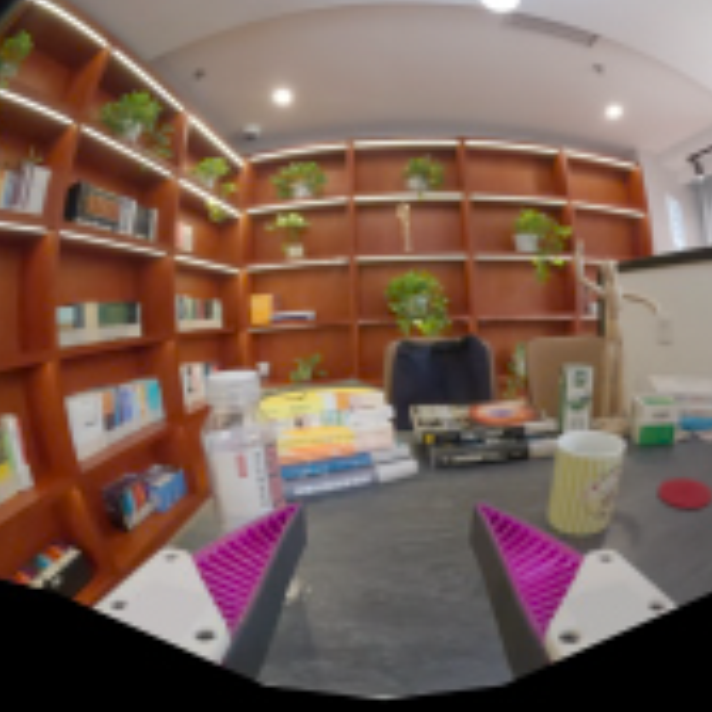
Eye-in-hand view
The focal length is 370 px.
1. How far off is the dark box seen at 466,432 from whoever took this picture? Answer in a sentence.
From where the picture was taken, the dark box seen at 466,432 is about 21.9 in away.
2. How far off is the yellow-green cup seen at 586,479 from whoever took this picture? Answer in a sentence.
From where the picture was taken, the yellow-green cup seen at 586,479 is about 11.6 in away.
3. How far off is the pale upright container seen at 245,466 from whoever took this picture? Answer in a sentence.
From where the picture was taken, the pale upright container seen at 245,466 is about 8.4 in away.
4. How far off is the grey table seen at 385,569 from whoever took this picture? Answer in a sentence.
From where the picture was taken, the grey table seen at 385,569 is about 11.8 in away.
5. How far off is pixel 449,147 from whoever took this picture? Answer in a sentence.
From where the picture was taken, pixel 449,147 is about 95.5 in away.
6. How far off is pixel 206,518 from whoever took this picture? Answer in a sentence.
From where the picture was taken, pixel 206,518 is about 15.8 in away.
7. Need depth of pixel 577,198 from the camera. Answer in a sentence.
Looking through the camera, pixel 577,198 is about 94.9 in away.
